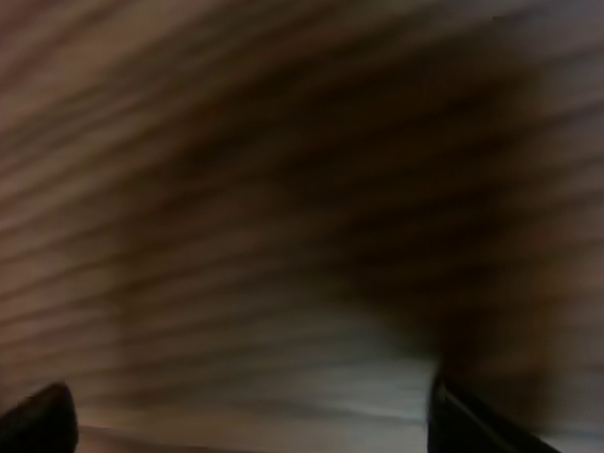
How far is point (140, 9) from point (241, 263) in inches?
2.16

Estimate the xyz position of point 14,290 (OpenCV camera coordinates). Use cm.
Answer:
(-7.5, 1.7, 11.7)

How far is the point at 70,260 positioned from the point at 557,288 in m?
0.104

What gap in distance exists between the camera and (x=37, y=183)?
0.352 feet

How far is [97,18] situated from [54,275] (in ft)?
0.201

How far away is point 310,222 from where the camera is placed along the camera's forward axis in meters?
0.097

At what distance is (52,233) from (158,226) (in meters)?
0.029

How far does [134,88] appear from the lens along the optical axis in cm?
9.7

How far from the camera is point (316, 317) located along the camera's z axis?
102mm

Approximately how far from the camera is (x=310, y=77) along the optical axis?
0.089 m

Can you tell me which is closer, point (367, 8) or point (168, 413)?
point (367, 8)

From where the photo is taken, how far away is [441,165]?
0.292 ft

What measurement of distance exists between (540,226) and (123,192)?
0.271 ft

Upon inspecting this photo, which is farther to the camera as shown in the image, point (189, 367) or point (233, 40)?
point (189, 367)

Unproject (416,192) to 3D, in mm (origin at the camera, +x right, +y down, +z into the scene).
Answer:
(21, -6, 91)

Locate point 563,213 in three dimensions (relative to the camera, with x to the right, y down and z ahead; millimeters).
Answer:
(44, -2, 87)

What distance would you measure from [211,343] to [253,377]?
12 millimetres

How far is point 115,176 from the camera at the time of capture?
0.103 m

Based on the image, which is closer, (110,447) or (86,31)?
(86,31)

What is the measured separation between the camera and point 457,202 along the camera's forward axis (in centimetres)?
9.0

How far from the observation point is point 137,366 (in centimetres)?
11.5
